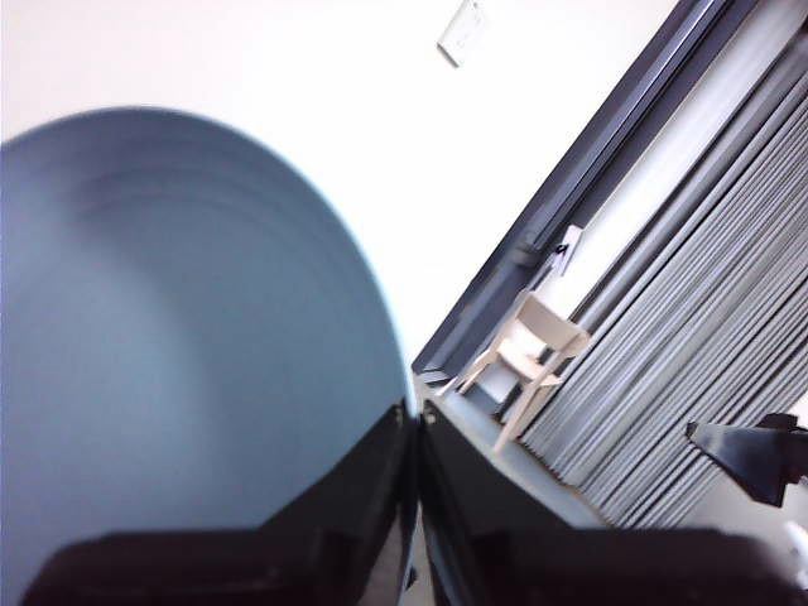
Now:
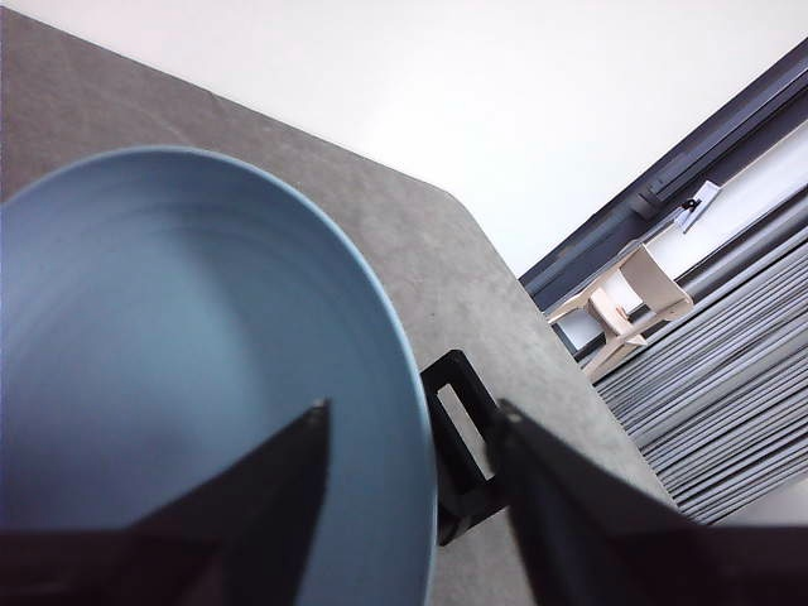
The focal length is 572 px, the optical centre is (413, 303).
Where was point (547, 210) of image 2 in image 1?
[424, 287]
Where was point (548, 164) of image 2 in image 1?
[410, 249]
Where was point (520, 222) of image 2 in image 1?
[402, 304]
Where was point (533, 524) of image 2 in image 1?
on the gripper
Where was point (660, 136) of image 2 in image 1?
[506, 204]
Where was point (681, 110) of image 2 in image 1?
[516, 179]
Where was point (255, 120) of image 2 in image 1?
hidden
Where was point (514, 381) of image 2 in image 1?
hidden
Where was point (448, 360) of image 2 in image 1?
hidden
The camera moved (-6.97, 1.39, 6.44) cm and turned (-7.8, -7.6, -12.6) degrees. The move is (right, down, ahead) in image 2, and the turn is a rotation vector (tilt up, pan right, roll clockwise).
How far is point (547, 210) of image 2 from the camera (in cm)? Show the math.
In image 1: (424, 287)
Lens distortion: small
Corrected for the turn = (424, 287) rotated by (7.8, 7.6, 12.6) degrees = (513, 219)
Shift in x = 513 - 547 = -34 px
Pixels from centre = 513 - 413 = 100 px
Depth = (focal length * move right - pixels from centre * move ahead) / shift = (572 * (-6.97) - 100 * 6.44) / (-34) = (-3986.84 - 644) / (-34) = -4630.84 / (-34) = 136.2 cm
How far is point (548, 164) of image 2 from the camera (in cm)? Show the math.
In image 1: (410, 249)
Lens distortion: small
Corrected for the turn = (410, 249) rotated by (7.8, 7.6, 12.6) degrees = (508, 178)
Shift in x = 508 - 548 = -40 px
Pixels from centre = 508 - 413 = 95 px
Depth = (focal length * move right - pixels from centre * move ahead) / shift = (572 * (-6.97) - 95 * 6.44) / (-40) = (-3986.84 - 611.8) / (-40) = -4598.64 / (-40) = 115.0 cm
